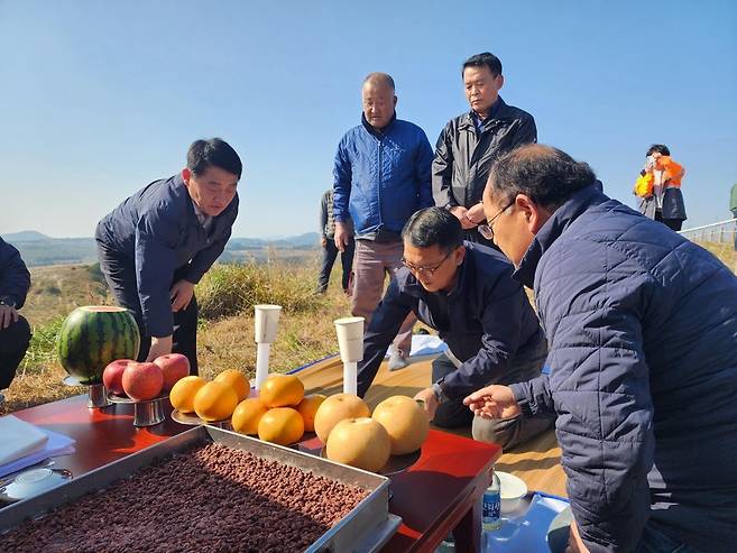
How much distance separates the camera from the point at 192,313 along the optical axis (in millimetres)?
3382

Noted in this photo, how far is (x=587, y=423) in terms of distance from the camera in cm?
105

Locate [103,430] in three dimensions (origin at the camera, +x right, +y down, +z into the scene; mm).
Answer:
(-793, 460, 1536)

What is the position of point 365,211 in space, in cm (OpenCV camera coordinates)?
(-2, -48, 380)

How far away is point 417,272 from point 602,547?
51.8 inches

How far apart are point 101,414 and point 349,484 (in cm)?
107

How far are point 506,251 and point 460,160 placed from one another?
2.09m

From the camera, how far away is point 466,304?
245 centimetres

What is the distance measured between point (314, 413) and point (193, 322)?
2228 mm

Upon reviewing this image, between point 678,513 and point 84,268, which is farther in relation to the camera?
point 84,268

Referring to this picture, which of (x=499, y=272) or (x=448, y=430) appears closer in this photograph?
(x=499, y=272)

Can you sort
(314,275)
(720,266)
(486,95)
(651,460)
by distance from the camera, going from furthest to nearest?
(314,275) > (486,95) > (720,266) > (651,460)

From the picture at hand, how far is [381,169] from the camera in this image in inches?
147

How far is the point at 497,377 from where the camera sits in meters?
2.42

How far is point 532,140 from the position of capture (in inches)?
134

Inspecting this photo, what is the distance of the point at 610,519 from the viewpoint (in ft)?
3.52

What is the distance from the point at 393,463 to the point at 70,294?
6.97 metres

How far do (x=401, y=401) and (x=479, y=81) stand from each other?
2.69 m

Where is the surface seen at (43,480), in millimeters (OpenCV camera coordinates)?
(-704, 441, 1110)

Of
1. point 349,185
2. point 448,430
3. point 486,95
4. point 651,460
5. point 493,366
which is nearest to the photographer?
point 651,460

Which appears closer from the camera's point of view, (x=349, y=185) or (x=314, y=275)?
(x=349, y=185)

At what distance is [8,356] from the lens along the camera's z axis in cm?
307

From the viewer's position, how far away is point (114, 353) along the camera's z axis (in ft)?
5.88
